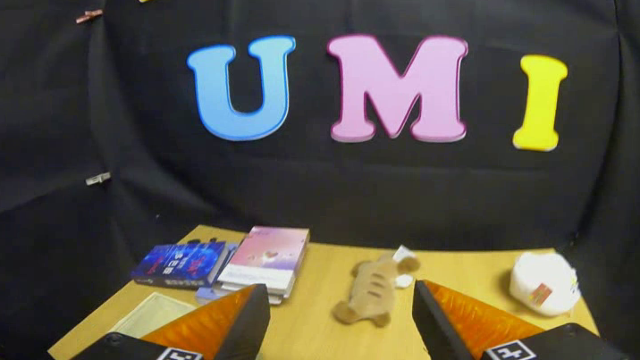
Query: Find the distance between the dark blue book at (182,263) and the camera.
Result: 65 centimetres.
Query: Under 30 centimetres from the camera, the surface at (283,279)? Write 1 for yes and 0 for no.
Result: 0
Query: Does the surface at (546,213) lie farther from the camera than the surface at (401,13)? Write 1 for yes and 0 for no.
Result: 1
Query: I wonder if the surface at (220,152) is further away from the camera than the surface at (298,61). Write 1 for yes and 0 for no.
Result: 1
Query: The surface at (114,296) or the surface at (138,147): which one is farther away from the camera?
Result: The surface at (138,147).
